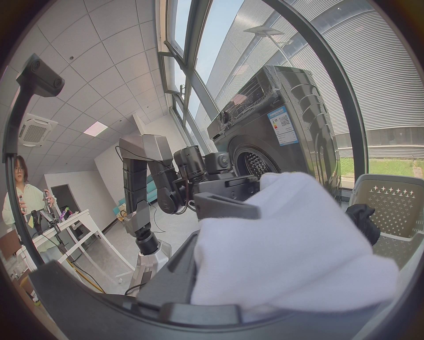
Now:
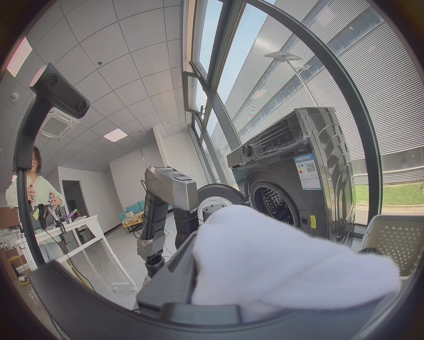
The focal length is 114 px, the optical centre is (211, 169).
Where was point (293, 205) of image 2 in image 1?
[274, 165]
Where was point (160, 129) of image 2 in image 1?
[140, 116]
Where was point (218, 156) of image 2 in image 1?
[203, 137]
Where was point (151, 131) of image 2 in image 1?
[131, 118]
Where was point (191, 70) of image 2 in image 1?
[166, 50]
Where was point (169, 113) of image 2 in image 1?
[148, 97]
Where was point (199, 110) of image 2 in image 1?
[178, 90]
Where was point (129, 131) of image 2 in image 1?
[109, 122]
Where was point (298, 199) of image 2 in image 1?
[278, 157]
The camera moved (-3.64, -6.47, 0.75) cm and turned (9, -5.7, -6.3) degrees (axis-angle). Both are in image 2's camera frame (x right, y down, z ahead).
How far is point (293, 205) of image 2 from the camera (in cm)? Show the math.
Same point in image 1: (274, 165)
Lens distortion: too large to triangulate
Depth ≈ 37.6 cm
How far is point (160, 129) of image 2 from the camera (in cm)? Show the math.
Same point in image 1: (140, 116)
Lens distortion: too large to triangulate
Depth ≈ 399.9 cm
